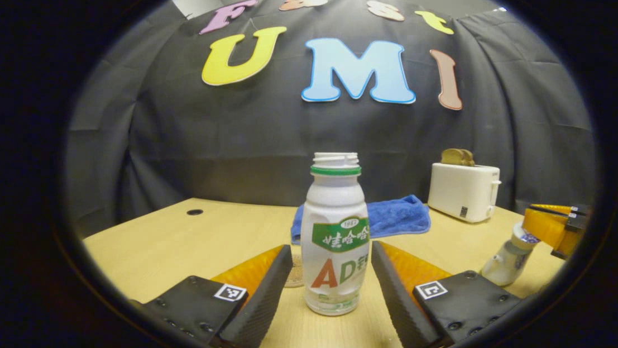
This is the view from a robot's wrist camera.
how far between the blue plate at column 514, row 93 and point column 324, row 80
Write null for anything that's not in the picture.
null
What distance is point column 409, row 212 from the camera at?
0.379 m
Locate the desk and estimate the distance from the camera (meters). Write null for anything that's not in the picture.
column 192, row 243, 0.305 m
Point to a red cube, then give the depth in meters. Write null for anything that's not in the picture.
null
